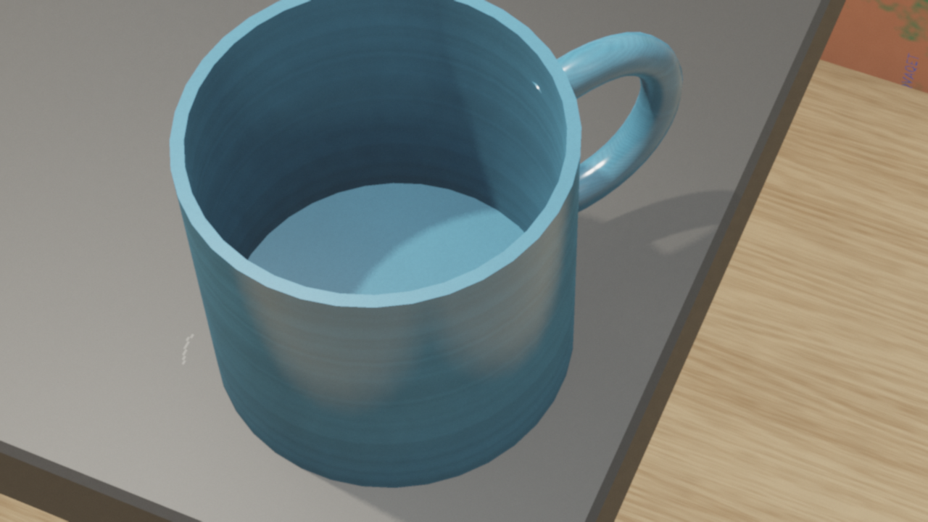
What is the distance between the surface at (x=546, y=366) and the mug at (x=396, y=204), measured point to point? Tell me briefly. Roughly 71 millimeters.
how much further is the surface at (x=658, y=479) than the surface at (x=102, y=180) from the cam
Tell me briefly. 770 millimeters farther.
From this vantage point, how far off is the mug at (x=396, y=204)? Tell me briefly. About 514 millimeters from the camera.
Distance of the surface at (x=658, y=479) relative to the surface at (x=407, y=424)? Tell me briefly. Estimated: 862 millimeters.
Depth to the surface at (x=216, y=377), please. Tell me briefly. That's 492 millimeters.
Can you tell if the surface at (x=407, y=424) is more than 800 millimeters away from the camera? No.
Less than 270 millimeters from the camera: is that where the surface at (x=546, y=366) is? No.
